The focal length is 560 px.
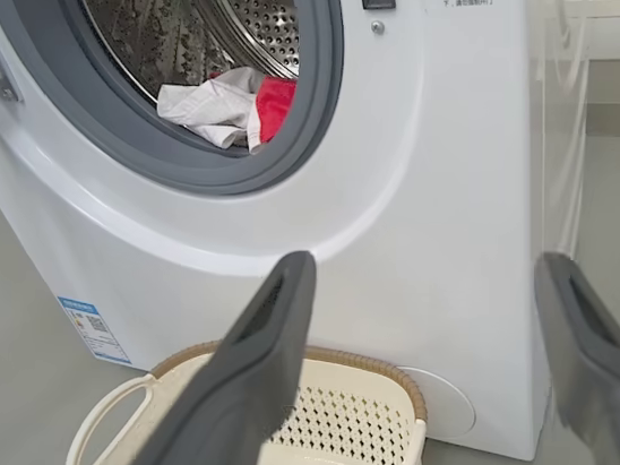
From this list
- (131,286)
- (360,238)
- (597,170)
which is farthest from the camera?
(597,170)

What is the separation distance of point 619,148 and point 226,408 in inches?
47.01

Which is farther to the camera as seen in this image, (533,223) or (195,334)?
(195,334)

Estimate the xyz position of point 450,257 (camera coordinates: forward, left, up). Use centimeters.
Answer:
(43.5, -11.3, -2.1)

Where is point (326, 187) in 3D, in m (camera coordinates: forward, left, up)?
(0.480, -0.015, 0.038)

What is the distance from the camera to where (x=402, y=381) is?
51.7 centimetres

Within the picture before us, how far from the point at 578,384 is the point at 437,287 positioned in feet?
1.275

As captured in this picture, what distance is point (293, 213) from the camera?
0.518 m

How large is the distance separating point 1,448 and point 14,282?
43.8cm

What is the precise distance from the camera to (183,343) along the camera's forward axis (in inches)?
27.92

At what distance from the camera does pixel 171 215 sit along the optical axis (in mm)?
605

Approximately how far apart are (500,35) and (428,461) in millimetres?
474

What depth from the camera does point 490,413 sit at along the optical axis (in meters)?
0.523

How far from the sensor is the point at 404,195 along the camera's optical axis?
420mm

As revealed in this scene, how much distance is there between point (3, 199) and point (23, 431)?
0.331m

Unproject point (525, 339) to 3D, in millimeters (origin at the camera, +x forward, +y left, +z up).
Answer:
(448, -182, -93)

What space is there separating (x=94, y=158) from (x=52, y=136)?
0.052 meters

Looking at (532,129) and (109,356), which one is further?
(109,356)

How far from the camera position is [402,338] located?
520mm

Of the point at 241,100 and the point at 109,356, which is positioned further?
the point at 109,356

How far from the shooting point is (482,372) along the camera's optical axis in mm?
496

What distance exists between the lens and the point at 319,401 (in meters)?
0.607

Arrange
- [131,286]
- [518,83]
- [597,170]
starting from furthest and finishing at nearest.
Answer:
[597,170] > [131,286] > [518,83]
